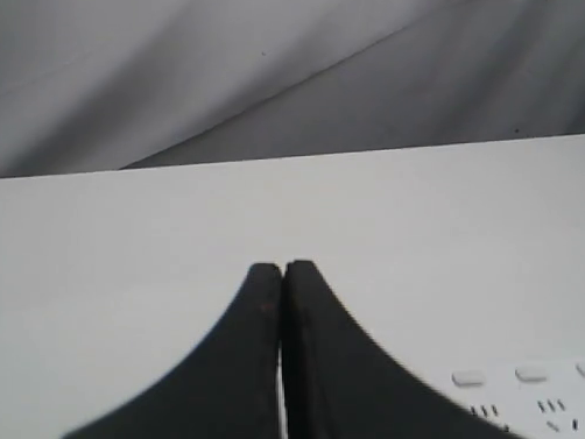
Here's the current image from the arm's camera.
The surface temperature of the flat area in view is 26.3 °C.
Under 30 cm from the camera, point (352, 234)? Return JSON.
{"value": false}
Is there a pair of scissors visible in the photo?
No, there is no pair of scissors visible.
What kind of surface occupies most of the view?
A plain white, flat surface
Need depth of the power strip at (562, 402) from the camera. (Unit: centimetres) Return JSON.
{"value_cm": 36}
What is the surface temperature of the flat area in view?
26.3 °C
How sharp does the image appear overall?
Somewhat soft and blurry
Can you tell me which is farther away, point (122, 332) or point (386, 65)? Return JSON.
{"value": "point (386, 65)"}
